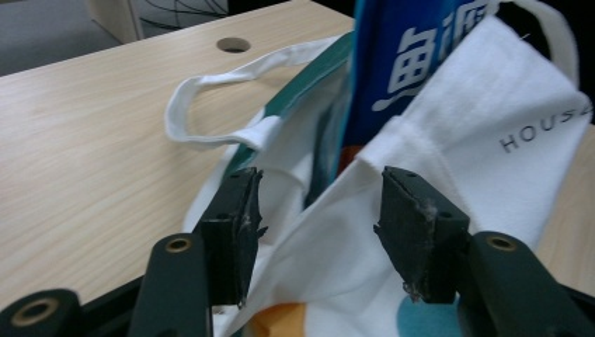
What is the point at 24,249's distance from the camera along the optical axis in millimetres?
211

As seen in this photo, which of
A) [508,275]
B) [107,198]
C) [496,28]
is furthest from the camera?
[107,198]

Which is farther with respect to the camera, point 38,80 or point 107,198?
point 38,80

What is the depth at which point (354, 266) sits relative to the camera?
17.7 cm

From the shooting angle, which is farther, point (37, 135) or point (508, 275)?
point (37, 135)

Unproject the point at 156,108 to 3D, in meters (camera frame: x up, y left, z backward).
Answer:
(0.065, 0.154, -0.330)

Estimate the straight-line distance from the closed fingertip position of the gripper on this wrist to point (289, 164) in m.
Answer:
0.086

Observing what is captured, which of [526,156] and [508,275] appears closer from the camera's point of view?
[508,275]

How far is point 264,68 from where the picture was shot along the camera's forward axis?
1.299ft

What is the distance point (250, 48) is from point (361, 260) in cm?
37.2

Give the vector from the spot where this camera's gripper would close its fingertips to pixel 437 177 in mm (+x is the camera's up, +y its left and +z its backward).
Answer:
(3, -55, -26)

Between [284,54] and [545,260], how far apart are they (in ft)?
1.158

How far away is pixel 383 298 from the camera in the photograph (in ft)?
0.643

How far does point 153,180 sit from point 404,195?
0.784ft

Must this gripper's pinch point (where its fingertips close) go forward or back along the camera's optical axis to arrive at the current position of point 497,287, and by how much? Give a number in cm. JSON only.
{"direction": "back", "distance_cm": 5.9}

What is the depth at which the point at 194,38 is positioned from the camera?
0.449 m

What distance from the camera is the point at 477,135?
15.7cm

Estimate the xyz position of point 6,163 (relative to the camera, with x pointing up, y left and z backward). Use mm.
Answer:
(4, 247, -256)

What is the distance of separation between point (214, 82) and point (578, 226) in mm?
410

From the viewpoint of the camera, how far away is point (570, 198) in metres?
0.309

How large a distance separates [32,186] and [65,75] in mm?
169

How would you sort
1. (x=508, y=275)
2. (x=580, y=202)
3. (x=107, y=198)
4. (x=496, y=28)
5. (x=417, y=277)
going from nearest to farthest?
(x=508, y=275), (x=417, y=277), (x=496, y=28), (x=107, y=198), (x=580, y=202)

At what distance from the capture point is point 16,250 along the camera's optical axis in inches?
8.24

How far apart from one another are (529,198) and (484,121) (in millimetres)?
55

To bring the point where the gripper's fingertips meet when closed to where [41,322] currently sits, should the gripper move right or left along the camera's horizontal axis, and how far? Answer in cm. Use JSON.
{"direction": "left", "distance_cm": 5.1}

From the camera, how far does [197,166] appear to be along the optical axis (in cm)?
28.2

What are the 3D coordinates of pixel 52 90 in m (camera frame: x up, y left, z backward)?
(0.085, 0.266, -0.328)
